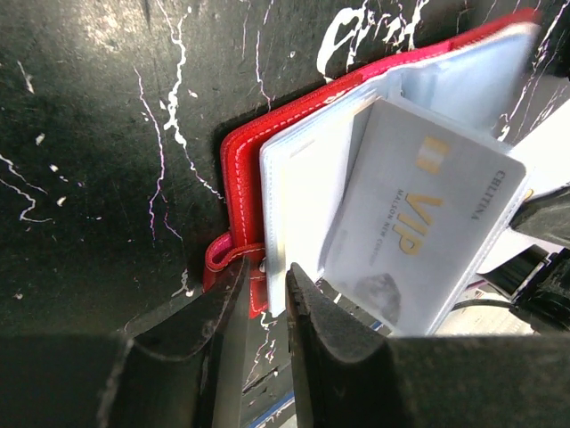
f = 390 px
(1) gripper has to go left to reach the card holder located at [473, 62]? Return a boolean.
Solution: false
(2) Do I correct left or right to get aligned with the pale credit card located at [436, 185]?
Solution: right
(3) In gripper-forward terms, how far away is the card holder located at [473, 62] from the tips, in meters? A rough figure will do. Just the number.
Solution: 0.07
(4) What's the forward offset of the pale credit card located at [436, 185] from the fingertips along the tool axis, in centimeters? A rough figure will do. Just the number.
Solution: 1
